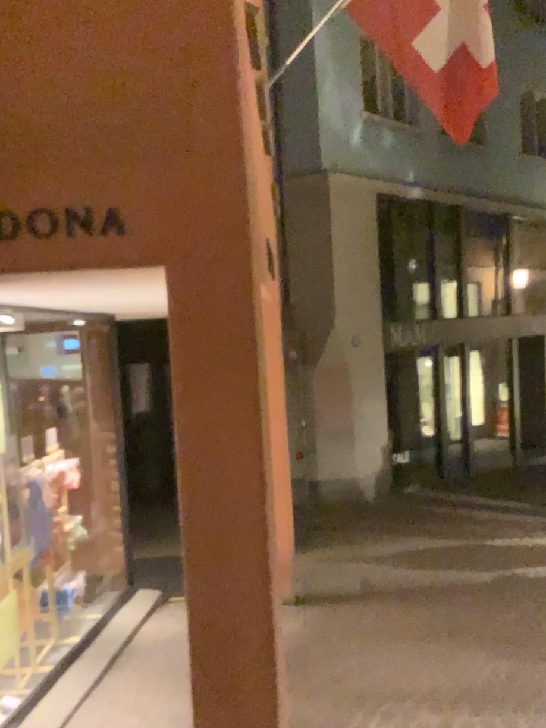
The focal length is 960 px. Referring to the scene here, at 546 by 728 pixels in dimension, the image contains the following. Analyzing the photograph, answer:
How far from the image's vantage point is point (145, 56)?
313cm

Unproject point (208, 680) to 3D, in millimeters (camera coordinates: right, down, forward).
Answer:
(-218, 1066, 3192)

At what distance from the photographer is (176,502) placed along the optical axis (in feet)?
10.5

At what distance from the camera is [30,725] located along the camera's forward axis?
480 cm

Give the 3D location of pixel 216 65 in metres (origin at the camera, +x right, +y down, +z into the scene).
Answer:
(-0.18, -0.96, 3.14)

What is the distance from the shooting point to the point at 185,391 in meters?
3.14

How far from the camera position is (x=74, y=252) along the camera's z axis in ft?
10.4

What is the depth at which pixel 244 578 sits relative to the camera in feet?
10.4

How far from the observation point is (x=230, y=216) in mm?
3150

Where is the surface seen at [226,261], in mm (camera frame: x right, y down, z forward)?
(-152, -332, 3148)

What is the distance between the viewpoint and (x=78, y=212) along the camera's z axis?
124 inches

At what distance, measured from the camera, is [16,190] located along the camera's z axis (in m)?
3.16
